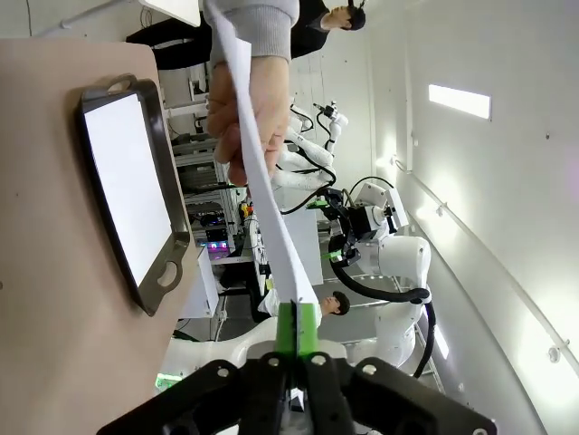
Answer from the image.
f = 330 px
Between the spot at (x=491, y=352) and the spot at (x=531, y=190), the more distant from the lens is the spot at (x=491, y=352).
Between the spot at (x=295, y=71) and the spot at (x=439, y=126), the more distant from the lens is the spot at (x=295, y=71).
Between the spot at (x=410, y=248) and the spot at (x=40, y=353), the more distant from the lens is the spot at (x=410, y=248).
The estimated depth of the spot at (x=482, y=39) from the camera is 2.02 m.
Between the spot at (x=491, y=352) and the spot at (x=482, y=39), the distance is 2.72 m.
